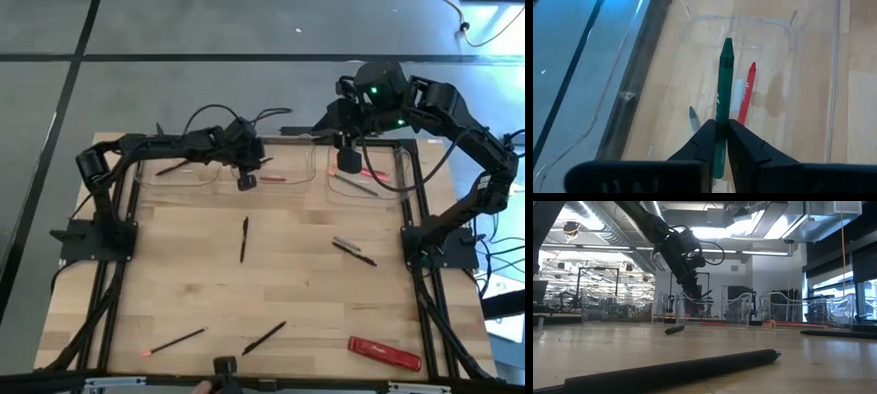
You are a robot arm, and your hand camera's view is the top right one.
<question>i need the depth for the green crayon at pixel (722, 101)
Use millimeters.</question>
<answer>approximately 94 millimeters</answer>
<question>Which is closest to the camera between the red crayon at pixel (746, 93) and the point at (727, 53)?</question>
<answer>the point at (727, 53)</answer>
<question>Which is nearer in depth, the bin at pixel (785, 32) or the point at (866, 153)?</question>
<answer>the point at (866, 153)</answer>
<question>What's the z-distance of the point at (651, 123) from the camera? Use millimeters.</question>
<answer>approximately 218 millimeters</answer>
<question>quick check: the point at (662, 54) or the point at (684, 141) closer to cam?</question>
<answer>the point at (684, 141)</answer>
